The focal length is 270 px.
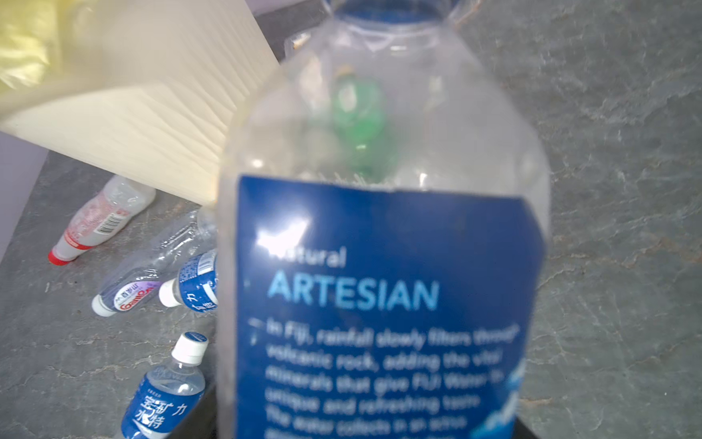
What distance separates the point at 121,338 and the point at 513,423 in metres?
0.490

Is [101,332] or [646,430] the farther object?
[101,332]

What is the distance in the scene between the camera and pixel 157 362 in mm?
354

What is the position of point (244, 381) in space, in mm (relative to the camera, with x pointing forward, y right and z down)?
(51, -19, 27)

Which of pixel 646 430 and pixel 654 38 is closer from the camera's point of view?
pixel 646 430

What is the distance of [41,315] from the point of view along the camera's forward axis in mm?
441

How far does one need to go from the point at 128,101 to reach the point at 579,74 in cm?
44.3

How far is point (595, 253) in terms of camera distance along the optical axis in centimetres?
25.1

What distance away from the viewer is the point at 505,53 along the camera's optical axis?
33.2cm

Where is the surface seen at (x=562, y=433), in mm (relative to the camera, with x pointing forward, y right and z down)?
(226, 169, 160)

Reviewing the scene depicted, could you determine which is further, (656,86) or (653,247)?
(656,86)

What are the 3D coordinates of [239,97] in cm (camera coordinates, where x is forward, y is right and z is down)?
(26.3, -11.2, -11.5)

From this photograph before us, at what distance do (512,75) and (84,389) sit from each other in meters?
0.675

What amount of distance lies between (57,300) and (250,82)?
477mm

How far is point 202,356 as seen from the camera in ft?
1.104

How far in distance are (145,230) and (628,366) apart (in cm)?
59.3

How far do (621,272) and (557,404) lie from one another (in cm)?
12.0

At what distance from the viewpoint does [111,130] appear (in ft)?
0.685

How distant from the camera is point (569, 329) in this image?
242mm

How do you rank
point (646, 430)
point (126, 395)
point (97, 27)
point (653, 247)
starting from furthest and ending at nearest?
1. point (126, 395)
2. point (653, 247)
3. point (646, 430)
4. point (97, 27)

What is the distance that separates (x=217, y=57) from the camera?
0.751ft

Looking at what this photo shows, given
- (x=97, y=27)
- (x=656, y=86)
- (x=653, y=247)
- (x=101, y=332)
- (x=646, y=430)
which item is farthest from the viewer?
(x=101, y=332)

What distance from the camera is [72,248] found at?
419 mm
